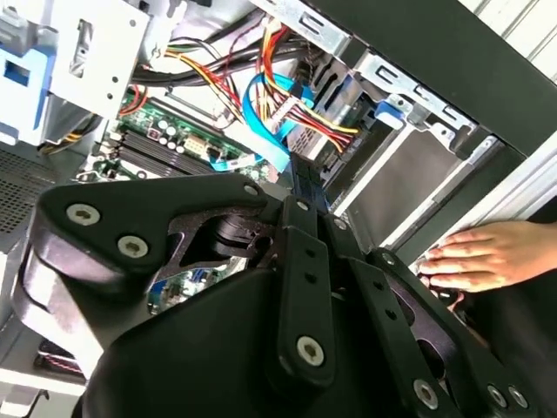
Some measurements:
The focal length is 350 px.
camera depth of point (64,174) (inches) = 13.2
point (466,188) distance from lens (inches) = 8.5
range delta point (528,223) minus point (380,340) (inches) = 14.3
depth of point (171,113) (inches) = 13.5
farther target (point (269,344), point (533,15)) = point (533,15)
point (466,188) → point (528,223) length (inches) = 12.1
